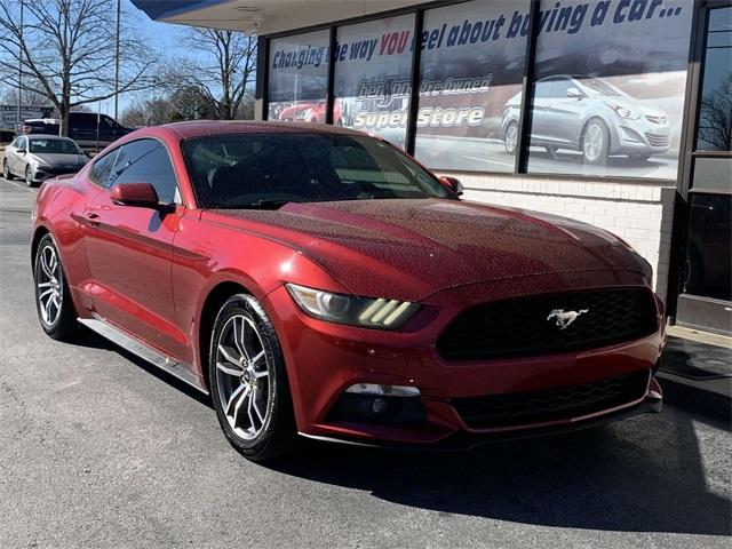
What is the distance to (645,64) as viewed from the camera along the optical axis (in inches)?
282

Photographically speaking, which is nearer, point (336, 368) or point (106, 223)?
point (336, 368)

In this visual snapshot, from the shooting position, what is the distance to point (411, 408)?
9.99ft

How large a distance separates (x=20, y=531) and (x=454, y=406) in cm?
171

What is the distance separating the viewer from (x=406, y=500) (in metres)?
3.24

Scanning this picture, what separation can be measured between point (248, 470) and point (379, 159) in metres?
2.31

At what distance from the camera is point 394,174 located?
487 cm

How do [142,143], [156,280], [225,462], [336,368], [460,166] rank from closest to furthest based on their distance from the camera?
[336,368]
[225,462]
[156,280]
[142,143]
[460,166]

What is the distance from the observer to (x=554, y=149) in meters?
8.17

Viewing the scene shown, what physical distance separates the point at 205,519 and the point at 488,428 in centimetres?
118

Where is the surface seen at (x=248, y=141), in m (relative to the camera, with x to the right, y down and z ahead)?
(-0.69, -0.78, 4.56)

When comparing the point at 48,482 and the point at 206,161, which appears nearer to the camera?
the point at 48,482

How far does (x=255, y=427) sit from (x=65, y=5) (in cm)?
3217

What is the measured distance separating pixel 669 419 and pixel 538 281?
1.83 meters

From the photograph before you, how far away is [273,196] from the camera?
13.8 ft

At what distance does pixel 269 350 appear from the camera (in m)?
3.29

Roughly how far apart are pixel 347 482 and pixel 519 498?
75 cm

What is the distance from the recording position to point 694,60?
6.60m

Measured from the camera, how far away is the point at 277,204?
161 inches

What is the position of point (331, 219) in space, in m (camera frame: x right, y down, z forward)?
(-0.17, -0.27, 3.71)

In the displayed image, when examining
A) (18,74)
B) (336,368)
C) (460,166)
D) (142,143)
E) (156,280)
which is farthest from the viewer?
(18,74)

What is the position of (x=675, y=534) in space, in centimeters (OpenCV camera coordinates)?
(121, 102, 304)

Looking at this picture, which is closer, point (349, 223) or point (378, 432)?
point (378, 432)
